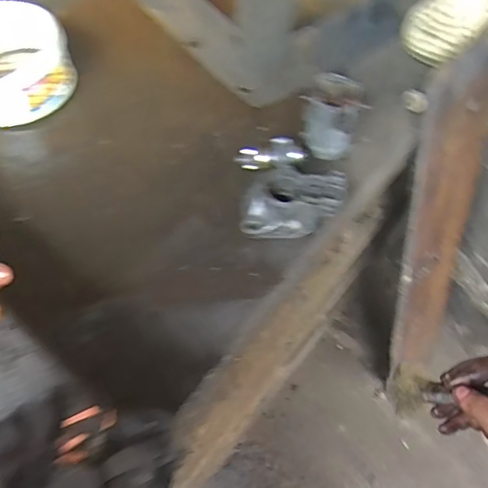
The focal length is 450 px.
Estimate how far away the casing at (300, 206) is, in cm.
65.2
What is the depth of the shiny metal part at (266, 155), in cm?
68.8
